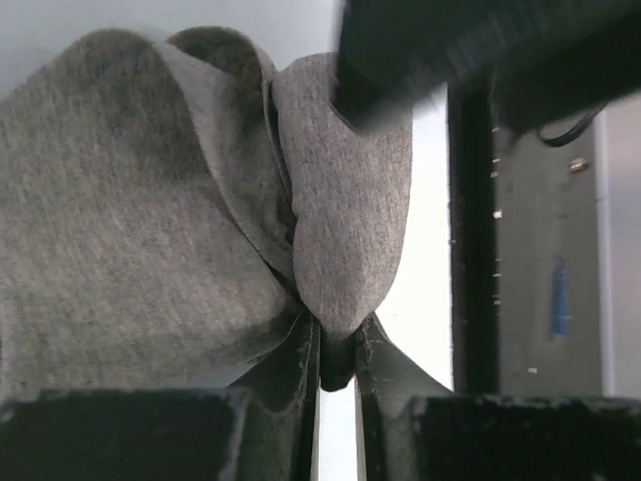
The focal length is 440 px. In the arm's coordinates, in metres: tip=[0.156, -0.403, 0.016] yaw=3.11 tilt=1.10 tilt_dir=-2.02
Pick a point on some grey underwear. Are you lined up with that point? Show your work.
Grey underwear: pixel (150, 218)
Going straight down, the gripper lands at: (327, 316)
Offset right in the image ~ -0.062 m
Offset up in the image ~ 0.028 m
Image right, in the arm's axes = (cos(yaw), sin(yaw)) = (cos(3.11), sin(3.11)) = (-1.000, 0.032)
Image up, in the arm's axes = (-sin(yaw), cos(yaw)) = (-0.032, -1.000)
Move = offset right * image right + offset up * image up = -0.062 * (-1.000, 0.032) + 0.028 * (-0.032, -1.000) = (0.061, -0.030) m
Target = tip + move = (0.156, -0.403) + (0.061, -0.030) = (0.217, -0.433) m
Distance to move = sqrt(0.061**2 + (-0.030)**2) = 0.068 m
Lined up (within 0.02 m)? 0.068 >= 0.02, so no
